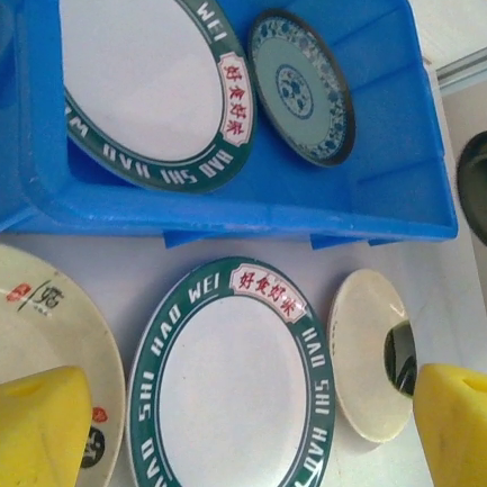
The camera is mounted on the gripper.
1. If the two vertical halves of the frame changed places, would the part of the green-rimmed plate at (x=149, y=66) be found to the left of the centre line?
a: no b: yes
a
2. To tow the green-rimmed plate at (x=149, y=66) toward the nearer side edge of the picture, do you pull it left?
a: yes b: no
a
